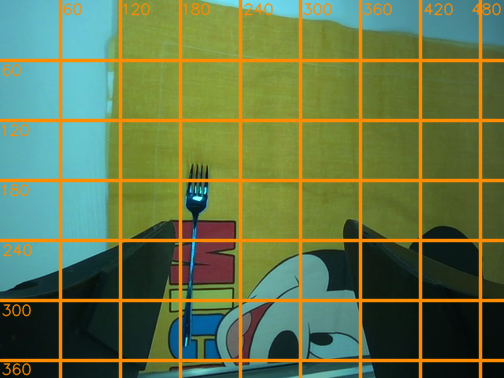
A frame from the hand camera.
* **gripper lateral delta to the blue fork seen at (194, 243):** left: 7.2 centimeters
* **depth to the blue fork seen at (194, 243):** 34.7 centimeters
